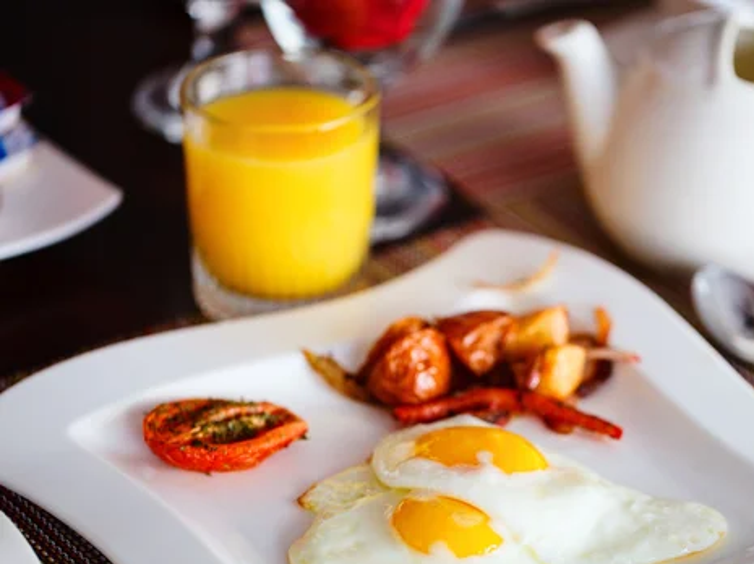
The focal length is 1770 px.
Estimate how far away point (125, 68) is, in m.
0.912
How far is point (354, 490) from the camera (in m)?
0.615
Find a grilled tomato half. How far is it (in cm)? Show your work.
Pixel: (219, 433)
Opposite edges: (145, 435), (307, 430)
Size in pixels = sqrt((307 - 145)**2 + (435 - 430)**2) = 162 px
Real size ~ 5.7 cm
Depth = focal length * real size / size in pixels = 1770 * 5.7 / 162 = 62.3 cm
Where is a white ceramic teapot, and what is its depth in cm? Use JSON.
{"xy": [728, 145], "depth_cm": 71.8}
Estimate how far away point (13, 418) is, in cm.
61.9
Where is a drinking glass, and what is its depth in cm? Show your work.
Pixel: (278, 177)
Opposite edges: (261, 310), (294, 54)
Size in pixels = sqrt((294 - 261)**2 + (310 - 54)**2) = 258 px
Real size ~ 10.4 cm
Depth = focal length * real size / size in pixels = 1770 * 10.4 / 258 = 71.3 cm
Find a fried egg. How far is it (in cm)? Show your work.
Pixel: (544, 498)
Opposite edges: (381, 443), (702, 550)
Size in pixels = sqrt((702 - 381)**2 + (550 - 443)**2) = 338 px
Real size ~ 11.5 cm
Depth = focal length * real size / size in pixels = 1770 * 11.5 / 338 = 60.2 cm
